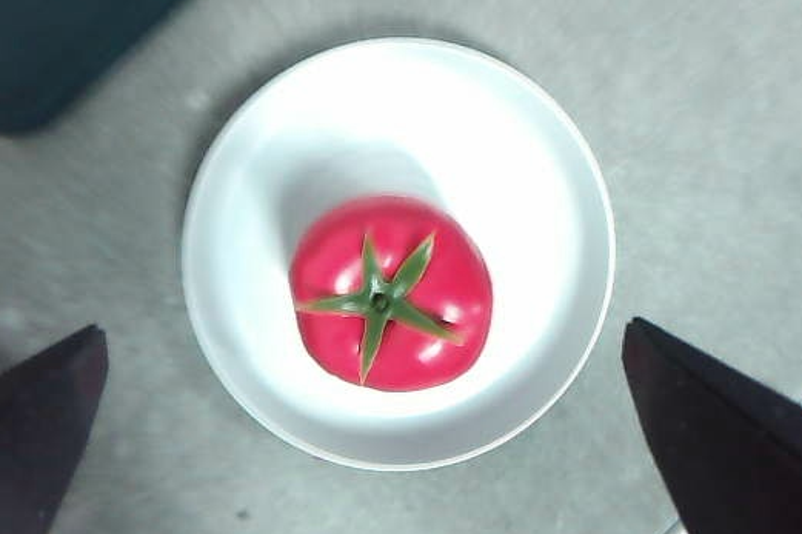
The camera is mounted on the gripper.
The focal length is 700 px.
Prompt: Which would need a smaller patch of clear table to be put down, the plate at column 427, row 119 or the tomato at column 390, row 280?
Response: the tomato

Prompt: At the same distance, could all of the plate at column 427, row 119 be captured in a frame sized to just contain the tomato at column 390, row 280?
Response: no

